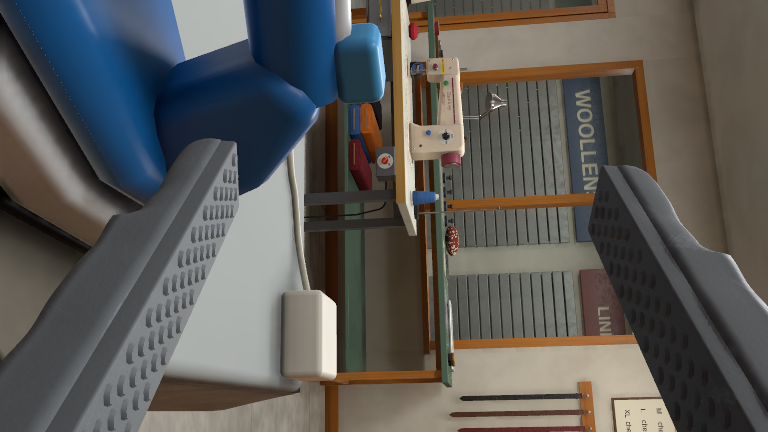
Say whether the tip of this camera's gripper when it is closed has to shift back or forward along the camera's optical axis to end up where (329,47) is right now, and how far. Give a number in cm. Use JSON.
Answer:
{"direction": "forward", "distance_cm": 7.9}

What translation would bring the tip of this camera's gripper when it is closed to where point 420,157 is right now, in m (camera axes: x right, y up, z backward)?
(0.149, 0.244, -2.990)

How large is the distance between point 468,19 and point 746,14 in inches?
75.27

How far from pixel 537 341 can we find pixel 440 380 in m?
0.704

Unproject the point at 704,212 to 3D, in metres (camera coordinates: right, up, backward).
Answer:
(2.150, 0.023, -4.945)

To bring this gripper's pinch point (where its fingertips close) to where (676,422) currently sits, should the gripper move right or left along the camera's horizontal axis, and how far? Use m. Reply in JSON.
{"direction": "right", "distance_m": 0.038}

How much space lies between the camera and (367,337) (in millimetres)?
4992

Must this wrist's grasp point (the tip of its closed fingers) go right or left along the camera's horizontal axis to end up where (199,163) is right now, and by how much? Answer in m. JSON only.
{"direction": "left", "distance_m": 0.045}

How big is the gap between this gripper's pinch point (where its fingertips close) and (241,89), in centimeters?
10.6

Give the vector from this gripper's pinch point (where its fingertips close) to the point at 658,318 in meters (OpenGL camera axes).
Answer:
(0.039, -0.024, 0.044)

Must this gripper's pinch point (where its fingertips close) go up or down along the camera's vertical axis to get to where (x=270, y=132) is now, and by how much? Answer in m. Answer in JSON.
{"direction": "up", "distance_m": 0.022}

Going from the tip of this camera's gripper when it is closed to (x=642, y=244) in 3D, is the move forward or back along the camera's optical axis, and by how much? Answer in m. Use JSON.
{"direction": "back", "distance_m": 0.034}

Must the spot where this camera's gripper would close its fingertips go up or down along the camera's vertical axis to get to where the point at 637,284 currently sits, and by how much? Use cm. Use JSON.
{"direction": "down", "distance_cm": 1.9}

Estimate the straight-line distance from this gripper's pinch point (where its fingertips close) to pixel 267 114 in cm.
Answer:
10.1

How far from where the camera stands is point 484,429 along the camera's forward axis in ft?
15.435

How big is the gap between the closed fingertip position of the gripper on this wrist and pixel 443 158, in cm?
296.0

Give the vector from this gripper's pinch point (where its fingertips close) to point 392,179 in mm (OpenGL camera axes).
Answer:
(26, 136, -2715)

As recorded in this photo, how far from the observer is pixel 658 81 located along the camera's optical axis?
521.6 centimetres

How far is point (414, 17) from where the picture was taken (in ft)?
15.118

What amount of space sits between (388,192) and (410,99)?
0.674 m
